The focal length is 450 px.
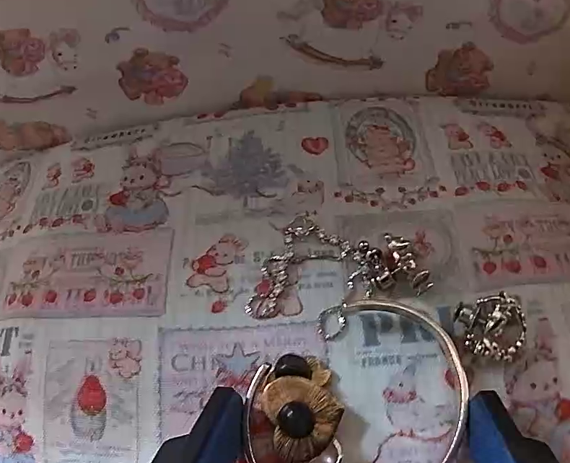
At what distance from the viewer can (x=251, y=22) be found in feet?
0.505

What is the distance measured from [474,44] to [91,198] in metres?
0.166

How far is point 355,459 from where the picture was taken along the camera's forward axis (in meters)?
0.110

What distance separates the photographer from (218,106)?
0.189m

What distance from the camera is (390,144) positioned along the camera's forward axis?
169 mm

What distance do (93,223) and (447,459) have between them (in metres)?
0.149

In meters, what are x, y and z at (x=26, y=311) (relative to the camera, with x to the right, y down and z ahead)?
(-0.098, 0.026, 0.144)

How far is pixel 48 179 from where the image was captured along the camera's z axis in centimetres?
18.0

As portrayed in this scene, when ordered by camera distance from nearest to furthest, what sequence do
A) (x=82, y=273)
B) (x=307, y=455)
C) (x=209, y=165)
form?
(x=307, y=455)
(x=82, y=273)
(x=209, y=165)

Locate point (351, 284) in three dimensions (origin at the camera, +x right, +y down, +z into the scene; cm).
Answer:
(2.1, 1.7, 13.9)

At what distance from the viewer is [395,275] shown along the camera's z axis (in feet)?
0.454

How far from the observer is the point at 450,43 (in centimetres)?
15.9

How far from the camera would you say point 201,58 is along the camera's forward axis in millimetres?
166

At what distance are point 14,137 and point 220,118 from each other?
105 mm

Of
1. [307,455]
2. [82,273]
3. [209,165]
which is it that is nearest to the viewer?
[307,455]

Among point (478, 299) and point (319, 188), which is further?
point (319, 188)

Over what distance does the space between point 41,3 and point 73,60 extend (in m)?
0.030

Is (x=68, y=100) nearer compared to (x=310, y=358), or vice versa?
(x=310, y=358)

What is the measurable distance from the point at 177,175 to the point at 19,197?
80 millimetres

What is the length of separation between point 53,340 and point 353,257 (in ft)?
0.353

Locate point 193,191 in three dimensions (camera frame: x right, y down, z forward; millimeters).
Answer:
(-35, -16, 166)

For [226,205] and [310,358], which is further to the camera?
[226,205]

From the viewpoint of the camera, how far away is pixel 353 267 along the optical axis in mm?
142
